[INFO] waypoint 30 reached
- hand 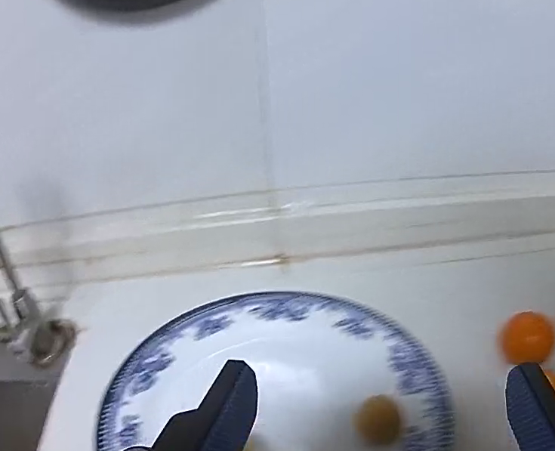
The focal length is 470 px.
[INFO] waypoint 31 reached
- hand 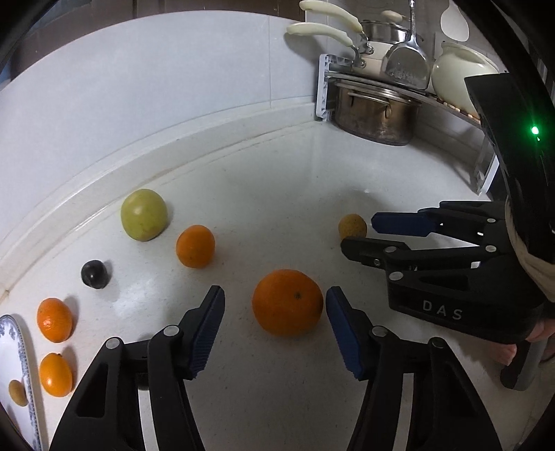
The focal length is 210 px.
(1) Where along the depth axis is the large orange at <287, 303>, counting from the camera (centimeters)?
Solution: 10.7 centimeters.
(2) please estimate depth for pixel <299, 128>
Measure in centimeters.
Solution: 39.0 centimeters.
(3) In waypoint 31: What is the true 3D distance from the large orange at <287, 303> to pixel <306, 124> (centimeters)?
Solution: 41.2 centimeters.
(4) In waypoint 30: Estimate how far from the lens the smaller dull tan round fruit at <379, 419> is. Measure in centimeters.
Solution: 25.8 centimeters.
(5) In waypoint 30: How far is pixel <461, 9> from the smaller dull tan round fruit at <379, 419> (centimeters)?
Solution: 29.8 centimeters.
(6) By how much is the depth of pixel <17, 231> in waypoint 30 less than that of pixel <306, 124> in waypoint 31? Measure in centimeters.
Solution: 5.8 centimeters.
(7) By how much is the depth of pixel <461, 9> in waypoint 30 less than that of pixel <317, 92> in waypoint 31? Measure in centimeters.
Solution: 10.0 centimeters.
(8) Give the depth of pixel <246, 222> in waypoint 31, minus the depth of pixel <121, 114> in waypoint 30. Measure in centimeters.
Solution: -12.3 centimeters.
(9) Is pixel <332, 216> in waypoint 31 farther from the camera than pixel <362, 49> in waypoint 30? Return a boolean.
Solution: False
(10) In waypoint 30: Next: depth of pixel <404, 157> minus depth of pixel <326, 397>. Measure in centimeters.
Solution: 6.9 centimeters.
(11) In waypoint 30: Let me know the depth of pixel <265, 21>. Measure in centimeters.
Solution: 30.2 centimeters.
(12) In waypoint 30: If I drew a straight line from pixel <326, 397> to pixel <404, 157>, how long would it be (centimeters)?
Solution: 19.8 centimeters.
